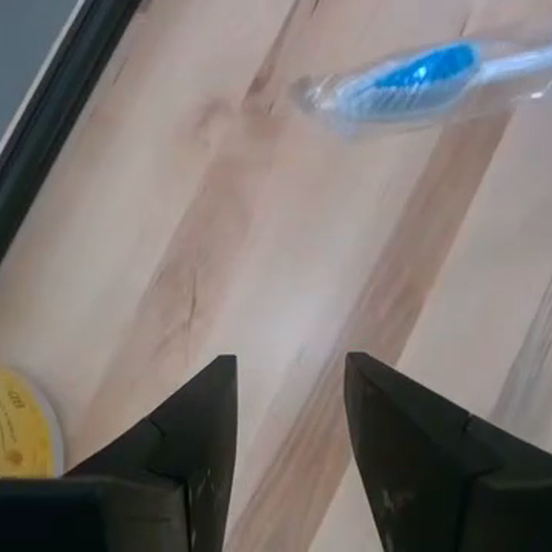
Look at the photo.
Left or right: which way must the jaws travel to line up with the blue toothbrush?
right
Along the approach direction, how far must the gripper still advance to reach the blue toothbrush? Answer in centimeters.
1.5 cm
